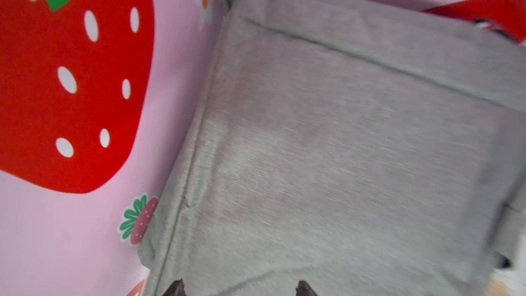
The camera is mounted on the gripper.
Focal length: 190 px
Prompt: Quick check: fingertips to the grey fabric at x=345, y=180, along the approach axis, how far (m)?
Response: 0.086 metres.

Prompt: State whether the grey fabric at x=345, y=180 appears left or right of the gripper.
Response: Right.

